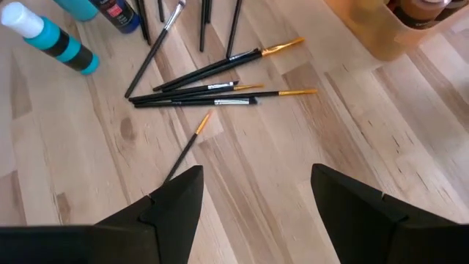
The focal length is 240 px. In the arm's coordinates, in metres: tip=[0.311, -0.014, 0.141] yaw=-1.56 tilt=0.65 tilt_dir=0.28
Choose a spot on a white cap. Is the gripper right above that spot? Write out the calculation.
White cap: pixel (20, 19)
Where the gripper would land: (278, 186)
Offset right in the picture: about -0.236 m
Offset up in the picture: about 0.155 m
Picture right, in the arm's axes = (cos(yaw), sin(yaw)) = (cos(-1.56), sin(-1.56)) = (0.011, -1.000)
Picture up, in the arm's axes = (-sin(yaw), cos(yaw)) = (1.000, 0.011)
Move = offset right * picture right + offset up * picture up = -0.236 * (0.011, -1.000) + 0.155 * (1.000, 0.011) = (0.152, 0.238) m
New position = tip + move = (0.311, -0.014) + (0.152, 0.238) = (0.463, 0.224) m
Length of the move = sqrt(0.152^2 + 0.238^2) = 0.282 m
Lined up (within 0.02 m)? 0.282 >= 0.02, so no
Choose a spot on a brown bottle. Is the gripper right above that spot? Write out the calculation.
Brown bottle: pixel (418, 12)
Where the gripper would land: (278, 186)
Offset right in the picture: about 0.127 m
Offset up in the picture: about 0.140 m
Picture right, in the arm's axes = (cos(yaw), sin(yaw)) = (cos(-1.56), sin(-1.56)) = (0.011, -1.000)
Picture up, in the arm's axes = (-sin(yaw), cos(yaw)) = (1.000, 0.011)
Move = offset right * picture right + offset up * picture up = 0.127 * (0.011, -1.000) + 0.140 * (1.000, 0.011) = (0.141, -0.125) m
New position = tip + move = (0.311, -0.014) + (0.141, -0.125) = (0.452, -0.139) m
Length of the move = sqrt(0.141^2 + (-0.125)^2) = 0.188 m
Lined up (within 0.02 m)? 0.188 >= 0.02, so no
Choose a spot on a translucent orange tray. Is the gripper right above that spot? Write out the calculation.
Translucent orange tray: pixel (388, 37)
Where the gripper would land: (278, 186)
Offset right in the picture: about 0.114 m
Offset up in the picture: about 0.139 m
Picture right, in the arm's axes = (cos(yaw), sin(yaw)) = (cos(-1.56), sin(-1.56)) = (0.011, -1.000)
Picture up, in the arm's axes = (-sin(yaw), cos(yaw)) = (1.000, 0.011)
Move = offset right * picture right + offset up * picture up = 0.114 * (0.011, -1.000) + 0.139 * (1.000, 0.011) = (0.140, -0.112) m
New position = tip + move = (0.311, -0.014) + (0.140, -0.112) = (0.451, -0.126) m
Length of the move = sqrt(0.140^2 + (-0.112)^2) = 0.179 m
Lined up (within 0.02 m)? 0.179 >= 0.02, so no
